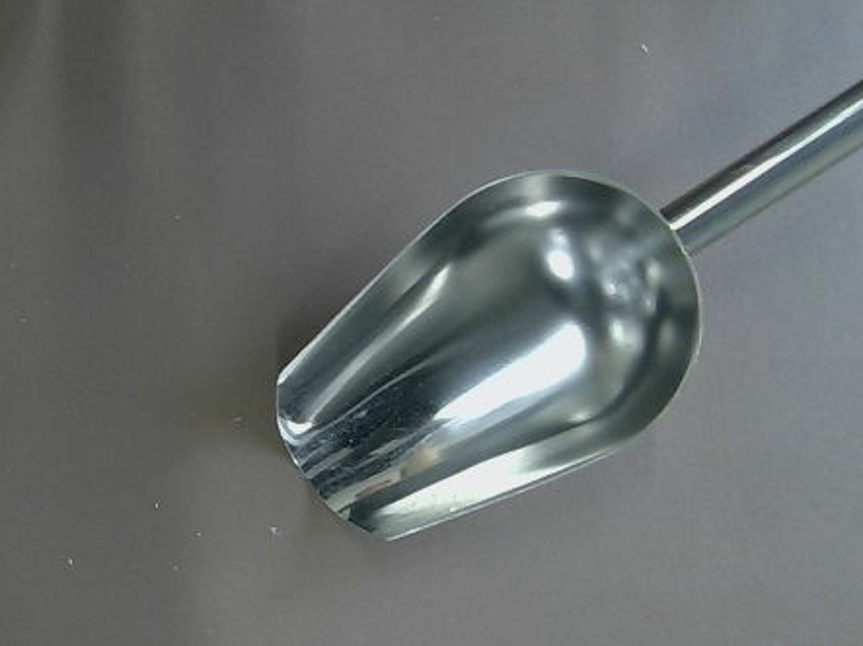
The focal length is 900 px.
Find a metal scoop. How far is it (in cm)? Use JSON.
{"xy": [526, 333], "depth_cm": 30.8}
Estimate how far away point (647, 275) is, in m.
0.300
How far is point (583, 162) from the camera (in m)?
0.333
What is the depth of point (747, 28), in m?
0.333
